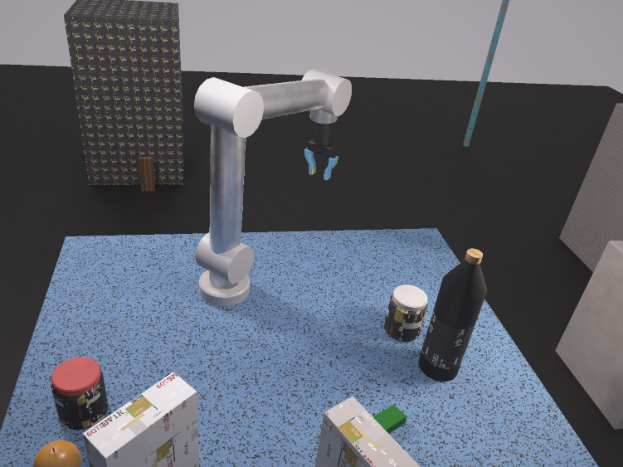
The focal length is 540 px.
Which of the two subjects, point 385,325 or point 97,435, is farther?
point 385,325

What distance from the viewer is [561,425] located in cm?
109.2

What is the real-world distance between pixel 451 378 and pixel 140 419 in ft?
2.213

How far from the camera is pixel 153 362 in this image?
1124 millimetres

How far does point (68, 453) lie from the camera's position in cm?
86.8

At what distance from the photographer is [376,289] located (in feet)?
4.603

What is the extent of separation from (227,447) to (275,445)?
0.289 feet

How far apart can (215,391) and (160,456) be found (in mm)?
257

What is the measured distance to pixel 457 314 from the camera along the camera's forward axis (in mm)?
1055

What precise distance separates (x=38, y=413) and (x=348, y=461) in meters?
0.596

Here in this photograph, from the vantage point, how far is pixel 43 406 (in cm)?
100.7

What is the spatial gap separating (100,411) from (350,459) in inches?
18.85

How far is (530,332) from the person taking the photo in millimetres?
2497

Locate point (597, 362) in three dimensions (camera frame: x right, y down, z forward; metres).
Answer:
(1.143, 0.518, 2.149)

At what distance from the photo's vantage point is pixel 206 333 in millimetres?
1210

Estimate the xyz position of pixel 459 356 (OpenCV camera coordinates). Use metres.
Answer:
(0.309, 0.258, 1.122)

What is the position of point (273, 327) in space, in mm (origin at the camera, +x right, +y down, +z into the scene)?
(-89, 219, 1247)

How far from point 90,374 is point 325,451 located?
43.7 cm

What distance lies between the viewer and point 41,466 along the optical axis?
0.848m
